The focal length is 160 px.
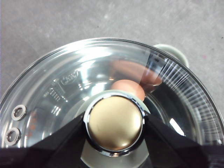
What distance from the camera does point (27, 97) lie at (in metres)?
0.188

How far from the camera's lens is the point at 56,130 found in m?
0.215

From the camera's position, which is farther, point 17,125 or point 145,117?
point 17,125

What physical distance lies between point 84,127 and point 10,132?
11.3 cm

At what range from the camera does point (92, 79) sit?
0.755 ft

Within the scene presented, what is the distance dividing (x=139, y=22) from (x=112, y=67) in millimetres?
245

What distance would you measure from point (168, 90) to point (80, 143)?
152 mm

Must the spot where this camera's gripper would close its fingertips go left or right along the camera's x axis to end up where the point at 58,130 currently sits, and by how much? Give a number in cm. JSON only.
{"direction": "left", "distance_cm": 3.4}

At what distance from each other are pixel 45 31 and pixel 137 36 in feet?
0.740

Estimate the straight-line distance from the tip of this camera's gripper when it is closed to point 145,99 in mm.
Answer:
129

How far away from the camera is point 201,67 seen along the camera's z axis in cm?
38.6

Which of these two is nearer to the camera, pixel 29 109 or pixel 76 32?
pixel 29 109

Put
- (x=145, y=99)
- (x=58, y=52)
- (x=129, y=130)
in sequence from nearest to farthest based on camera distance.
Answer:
(x=129, y=130) → (x=58, y=52) → (x=145, y=99)

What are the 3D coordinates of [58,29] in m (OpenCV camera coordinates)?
(-0.137, -0.133, 0.392)

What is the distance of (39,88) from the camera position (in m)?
0.198

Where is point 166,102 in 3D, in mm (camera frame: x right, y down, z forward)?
(76, 27, 233)

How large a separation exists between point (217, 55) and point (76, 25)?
364 millimetres

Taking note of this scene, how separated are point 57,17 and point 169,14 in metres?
0.299

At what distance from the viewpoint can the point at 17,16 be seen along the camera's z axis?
39.9 centimetres

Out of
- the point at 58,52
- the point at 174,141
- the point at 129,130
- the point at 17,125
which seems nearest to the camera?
the point at 174,141

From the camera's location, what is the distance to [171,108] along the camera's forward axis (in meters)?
0.228

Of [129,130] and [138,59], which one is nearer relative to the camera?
[129,130]

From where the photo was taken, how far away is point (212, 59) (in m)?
0.396

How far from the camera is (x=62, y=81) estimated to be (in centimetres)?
21.4

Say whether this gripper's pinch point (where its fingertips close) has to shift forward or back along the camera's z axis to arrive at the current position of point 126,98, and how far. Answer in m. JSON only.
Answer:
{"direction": "back", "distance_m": 0.018}

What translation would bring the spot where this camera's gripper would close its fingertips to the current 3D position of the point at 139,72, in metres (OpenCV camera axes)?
(0.036, -0.044, 0.097)

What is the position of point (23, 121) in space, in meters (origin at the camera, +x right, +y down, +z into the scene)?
(-0.103, 0.042, 0.181)
